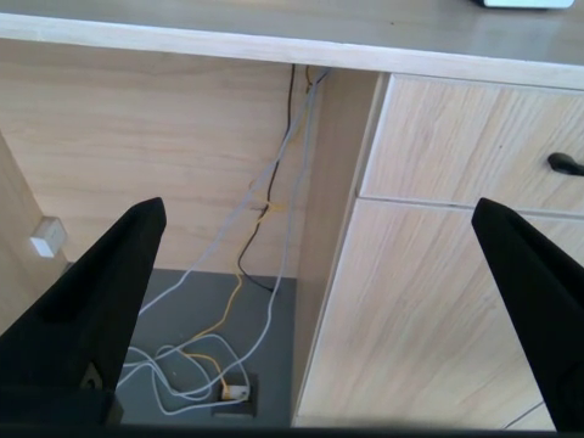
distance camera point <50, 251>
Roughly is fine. roughly 115 centimetres
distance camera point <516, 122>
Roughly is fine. roughly 30 centimetres
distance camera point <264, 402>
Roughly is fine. roughly 108 centimetres
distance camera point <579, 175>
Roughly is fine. roughly 34 centimetres
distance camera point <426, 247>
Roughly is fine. roughly 41 centimetres
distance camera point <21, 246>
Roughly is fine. roughly 108 centimetres
